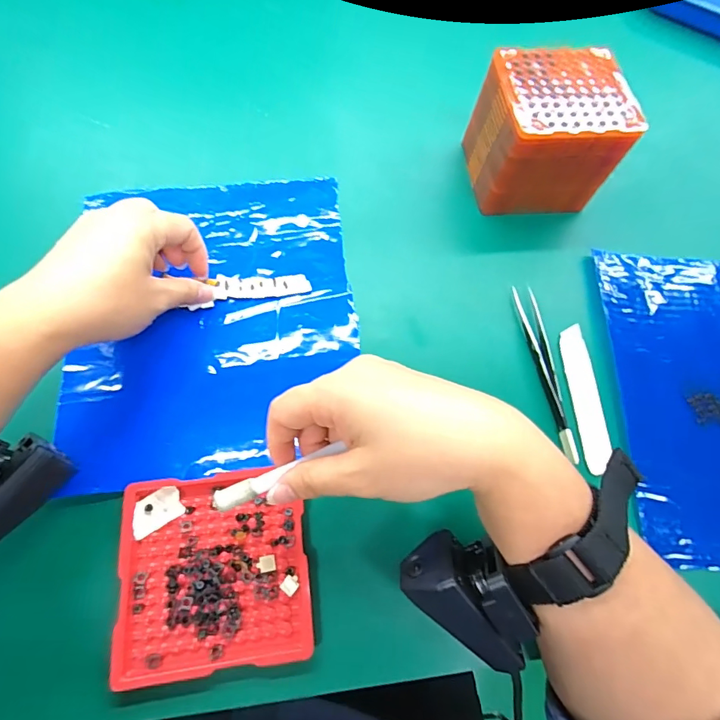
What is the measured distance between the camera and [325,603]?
25.0cm

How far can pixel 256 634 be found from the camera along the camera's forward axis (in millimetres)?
239

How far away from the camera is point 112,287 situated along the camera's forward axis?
23.3 cm

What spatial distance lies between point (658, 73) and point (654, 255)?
0.888 ft

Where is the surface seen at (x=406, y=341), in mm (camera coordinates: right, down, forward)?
(32, -13, 311)

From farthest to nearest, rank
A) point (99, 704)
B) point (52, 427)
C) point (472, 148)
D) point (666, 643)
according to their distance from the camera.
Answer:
point (472, 148)
point (52, 427)
point (99, 704)
point (666, 643)

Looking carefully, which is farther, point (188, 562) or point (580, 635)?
point (188, 562)

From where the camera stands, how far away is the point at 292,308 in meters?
0.32

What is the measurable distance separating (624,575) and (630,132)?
0.897 feet

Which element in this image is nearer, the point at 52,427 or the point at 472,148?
the point at 52,427

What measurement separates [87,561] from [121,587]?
0.03 metres

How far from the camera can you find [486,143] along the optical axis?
1.112ft

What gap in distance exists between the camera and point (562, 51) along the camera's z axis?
32.0 centimetres

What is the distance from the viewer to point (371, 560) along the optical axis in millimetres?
267

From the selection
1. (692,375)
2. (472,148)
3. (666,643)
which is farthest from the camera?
(472,148)

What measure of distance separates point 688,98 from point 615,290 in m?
0.29

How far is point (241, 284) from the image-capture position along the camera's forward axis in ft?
1.05

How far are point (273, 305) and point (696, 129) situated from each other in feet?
1.47

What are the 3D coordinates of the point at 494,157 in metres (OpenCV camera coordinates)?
(0.098, -0.148, 0.325)

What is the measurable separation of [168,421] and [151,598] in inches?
4.23

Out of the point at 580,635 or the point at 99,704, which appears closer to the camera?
the point at 580,635

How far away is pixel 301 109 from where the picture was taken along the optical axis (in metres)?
0.52

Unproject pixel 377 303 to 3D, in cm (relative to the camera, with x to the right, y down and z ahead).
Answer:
(1.3, -4.1, 32.2)
